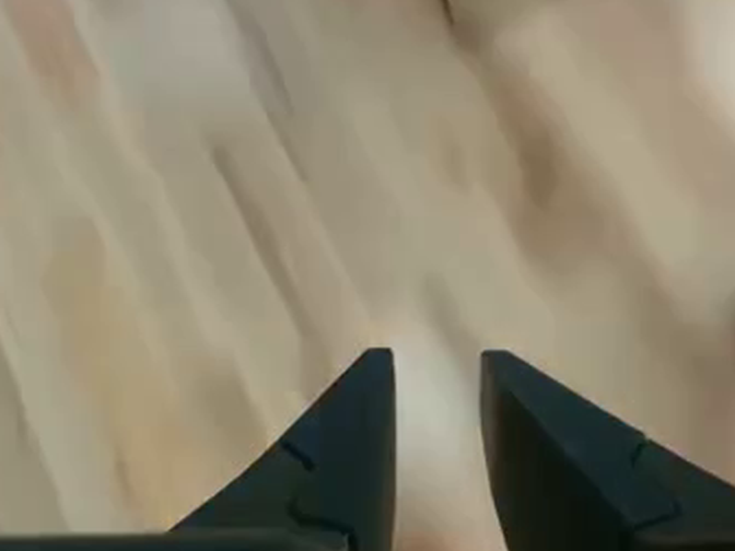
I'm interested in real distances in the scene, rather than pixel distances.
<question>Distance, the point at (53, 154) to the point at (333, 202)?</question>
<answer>20.0 cm.</answer>
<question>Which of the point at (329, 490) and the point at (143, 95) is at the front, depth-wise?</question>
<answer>The point at (329, 490).</answer>
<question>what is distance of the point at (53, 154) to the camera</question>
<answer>47.9 cm.</answer>
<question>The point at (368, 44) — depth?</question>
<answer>43.9 cm.</answer>
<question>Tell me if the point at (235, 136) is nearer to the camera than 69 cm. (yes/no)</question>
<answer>Yes.</answer>
